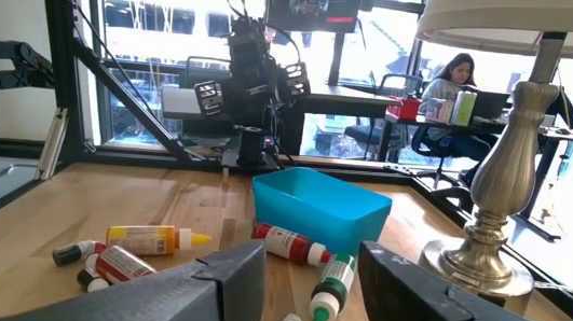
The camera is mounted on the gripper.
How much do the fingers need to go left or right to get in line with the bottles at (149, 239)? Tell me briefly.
About 17.3 cm left, I think.
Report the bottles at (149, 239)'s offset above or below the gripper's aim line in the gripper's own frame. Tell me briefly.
Move the gripper 14.2 cm down.
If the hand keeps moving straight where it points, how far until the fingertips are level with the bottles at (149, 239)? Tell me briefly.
27.8 cm ahead.
